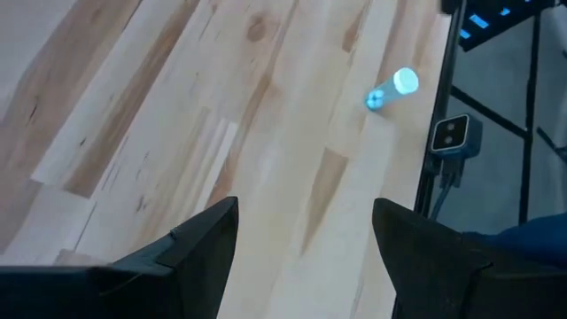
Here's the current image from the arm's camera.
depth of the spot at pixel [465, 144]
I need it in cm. 32.0 centimetres from the camera.
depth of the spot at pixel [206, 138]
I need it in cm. 27.5 centimetres from the camera.
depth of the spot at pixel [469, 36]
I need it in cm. 66.9 centimetres from the camera.
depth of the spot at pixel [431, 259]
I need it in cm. 7.2 centimetres from the camera.
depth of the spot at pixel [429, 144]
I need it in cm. 36.5 centimetres from the camera.
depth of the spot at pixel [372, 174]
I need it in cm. 33.3 centimetres from the camera.
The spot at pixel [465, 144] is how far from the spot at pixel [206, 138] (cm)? approx 28.1 centimetres
